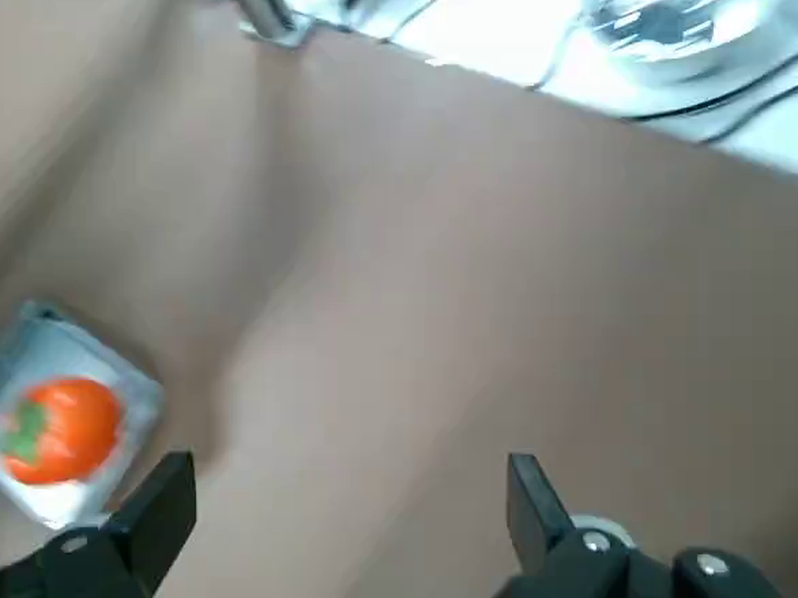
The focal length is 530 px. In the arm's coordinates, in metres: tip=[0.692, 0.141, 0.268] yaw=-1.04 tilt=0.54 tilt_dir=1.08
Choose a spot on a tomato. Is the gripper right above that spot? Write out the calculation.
Tomato: at (61, 428)
Where the gripper would land: (480, 458)
Gap right in the picture ≈ -0.311 m
Gap up in the picture ≈ 0.023 m
Picture right, in the arm's axes = (cos(yaw), sin(yaw)) = (cos(-1.04), sin(-1.04)) = (0.506, -0.862)
Picture up, in the arm's axes = (-sin(yaw), cos(yaw)) = (0.862, 0.506)
Move = gap right · picture right + gap up · picture up = -0.311 · (0.506, -0.862) + 0.023 · (0.862, 0.506) = (-0.138, 0.280) m
Target = tip + move = (0.692, 0.141) + (-0.138, 0.280) = (0.554, 0.421) m
Distance to move = √((-0.138)² + 0.280²) = 0.312 m
Lined up (within 0.02 m)? 0.312 ≥ 0.02, so no
